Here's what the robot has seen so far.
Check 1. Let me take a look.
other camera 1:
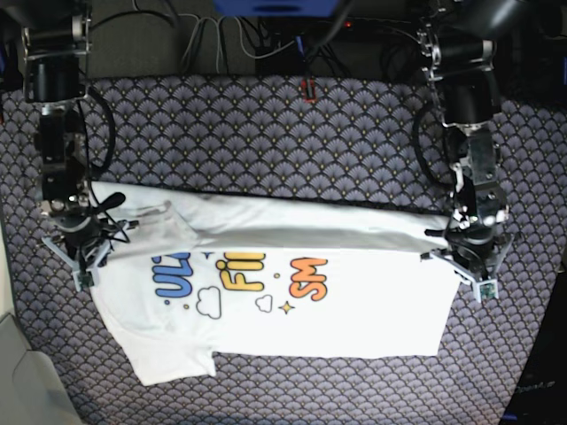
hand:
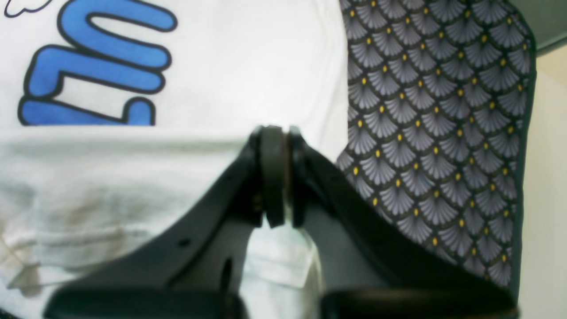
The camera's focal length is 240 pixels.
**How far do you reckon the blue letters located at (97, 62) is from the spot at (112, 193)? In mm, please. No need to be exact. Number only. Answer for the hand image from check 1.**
88

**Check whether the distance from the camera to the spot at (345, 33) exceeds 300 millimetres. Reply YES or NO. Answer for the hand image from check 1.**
NO

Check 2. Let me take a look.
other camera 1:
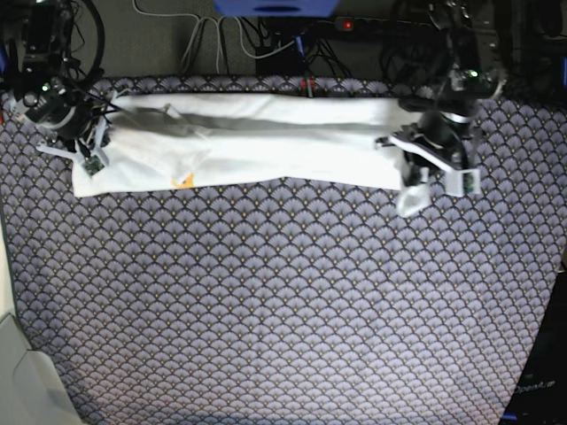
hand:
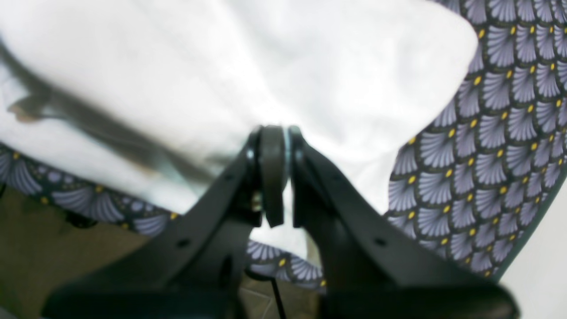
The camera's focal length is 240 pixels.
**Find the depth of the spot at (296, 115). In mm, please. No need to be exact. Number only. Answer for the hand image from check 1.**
184

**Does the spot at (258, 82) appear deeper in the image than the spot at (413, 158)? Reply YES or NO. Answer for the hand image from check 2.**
NO

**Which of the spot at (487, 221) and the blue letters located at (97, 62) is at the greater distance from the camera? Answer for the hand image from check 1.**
spot at (487, 221)

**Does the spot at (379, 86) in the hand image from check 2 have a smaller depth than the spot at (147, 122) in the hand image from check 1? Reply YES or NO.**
YES

